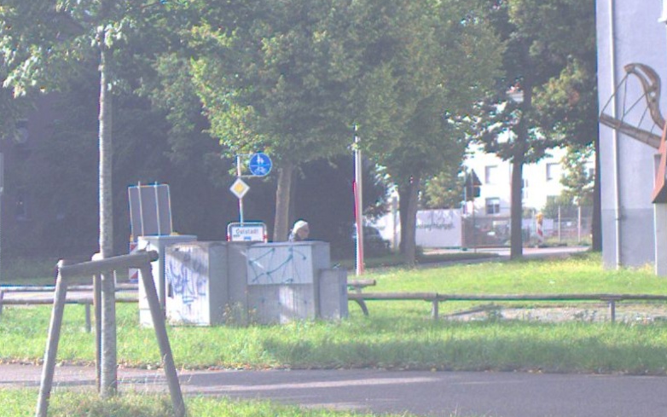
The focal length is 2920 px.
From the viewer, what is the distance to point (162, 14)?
1910 cm

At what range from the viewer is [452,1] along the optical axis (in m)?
79.1

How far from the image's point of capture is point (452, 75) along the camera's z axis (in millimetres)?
77626

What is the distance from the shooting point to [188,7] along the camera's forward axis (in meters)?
19.5

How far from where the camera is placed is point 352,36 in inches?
2937

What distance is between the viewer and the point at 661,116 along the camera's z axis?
6106cm

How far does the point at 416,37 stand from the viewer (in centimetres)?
7710
